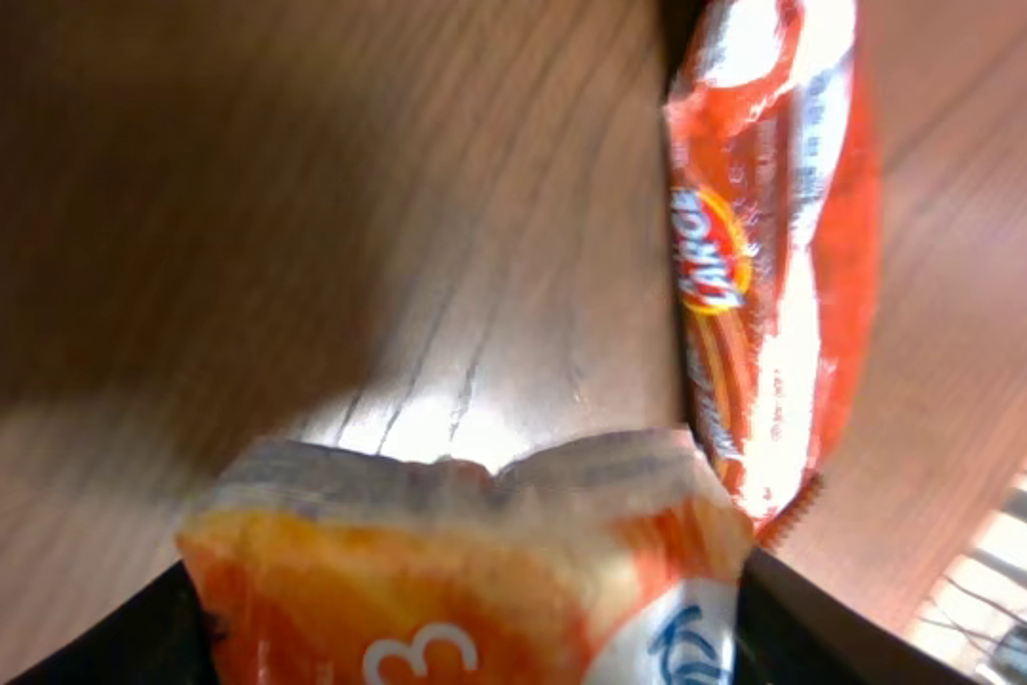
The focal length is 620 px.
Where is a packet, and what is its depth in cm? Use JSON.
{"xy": [388, 571], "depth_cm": 6.4}
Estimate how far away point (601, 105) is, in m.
0.139
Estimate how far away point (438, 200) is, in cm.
12.9
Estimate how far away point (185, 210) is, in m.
0.110
